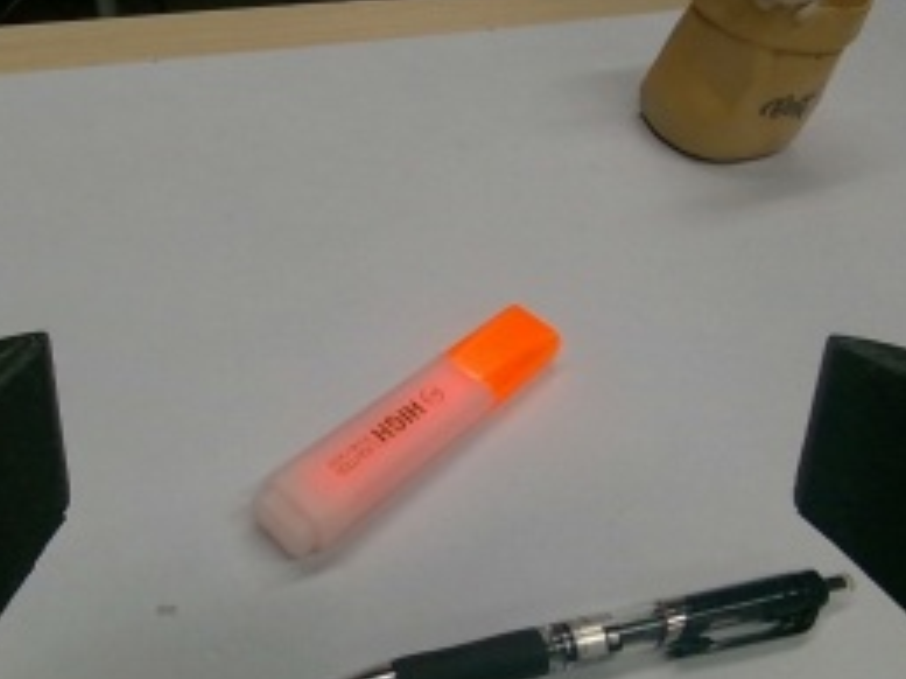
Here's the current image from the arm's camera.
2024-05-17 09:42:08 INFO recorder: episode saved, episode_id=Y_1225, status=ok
i need the depth for the black pen at (592, 635)
Answer in metres.

0.193 m

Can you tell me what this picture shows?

A highlighter with an orange cap and a black click pen lie on a pale surface between two dark gripper fingers, with a tan container at the upper right.

Say which is nearer to the lens: the orange highlighter at (411, 435) or the small tan wooden cup at (750, 54).

The orange highlighter

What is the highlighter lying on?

A pale grey-white surface

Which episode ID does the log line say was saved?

Y_1225

